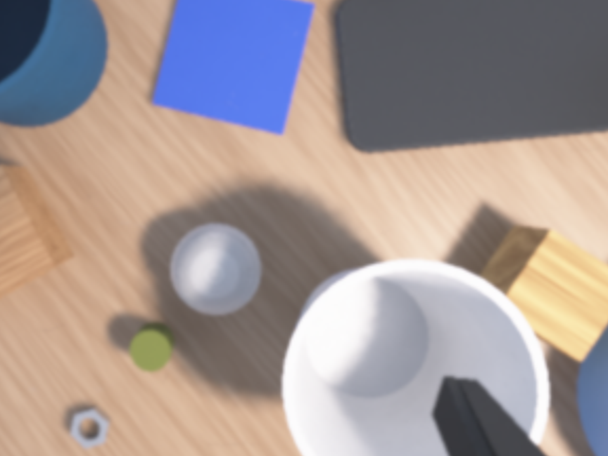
how far away is the nut at <83, 433> from the camera in this shot
Tell me briefly.
Close to 0.334 meters.
what is distance of the cap at <153, 347> to the camera
Tell me briefly.
0.318 meters, roughly.
Depth of the tile at <233, 53> from the viewer? Tell me briefly.
0.330 meters or so.
What distance separates the point at <598, 271> from the camera? Tell me briefly.
It's about 0.317 meters away.
Can you tell how far the point at <467, 117> is from the camera? Tell me briefly.
About 0.339 meters from the camera.
Which is the closer of the two, the ball at <216, 269> or the cup at <395, 381>? Tell me briefly.
That would be the ball.
is the point at <161, 343> closer than 0.75 meters to the camera
Yes
